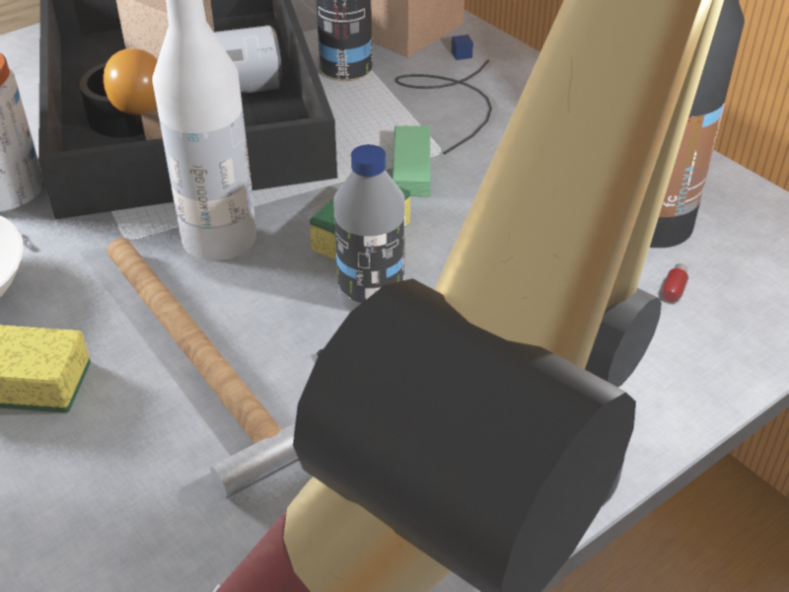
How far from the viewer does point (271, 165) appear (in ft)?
3.631

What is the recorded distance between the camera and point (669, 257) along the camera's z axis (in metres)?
1.041

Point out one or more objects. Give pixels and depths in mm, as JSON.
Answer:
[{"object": "bottle", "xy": [368, 228], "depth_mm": 909}, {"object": "hammer", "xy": [216, 375], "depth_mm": 890}]

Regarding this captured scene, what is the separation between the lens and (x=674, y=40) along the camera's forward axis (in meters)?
0.380

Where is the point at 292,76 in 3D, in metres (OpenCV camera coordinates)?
(-0.126, -0.271, 1.291)

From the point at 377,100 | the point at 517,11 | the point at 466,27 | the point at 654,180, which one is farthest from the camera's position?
the point at 517,11

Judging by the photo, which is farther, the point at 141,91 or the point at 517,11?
the point at 517,11

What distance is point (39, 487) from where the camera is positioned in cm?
83.3

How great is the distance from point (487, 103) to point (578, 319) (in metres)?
0.958

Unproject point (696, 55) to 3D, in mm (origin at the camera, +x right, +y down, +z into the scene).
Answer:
(174, -138, 602)

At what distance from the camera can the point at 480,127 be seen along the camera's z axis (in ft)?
3.960

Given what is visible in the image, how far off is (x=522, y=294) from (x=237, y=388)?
0.594 m

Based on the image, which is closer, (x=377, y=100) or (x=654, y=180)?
(x=654, y=180)

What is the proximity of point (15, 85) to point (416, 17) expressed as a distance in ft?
1.655

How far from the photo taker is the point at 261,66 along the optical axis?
3.990ft

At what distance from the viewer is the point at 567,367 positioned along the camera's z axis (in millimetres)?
299

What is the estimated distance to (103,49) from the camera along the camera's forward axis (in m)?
1.340

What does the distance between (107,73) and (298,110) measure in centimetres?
22.9
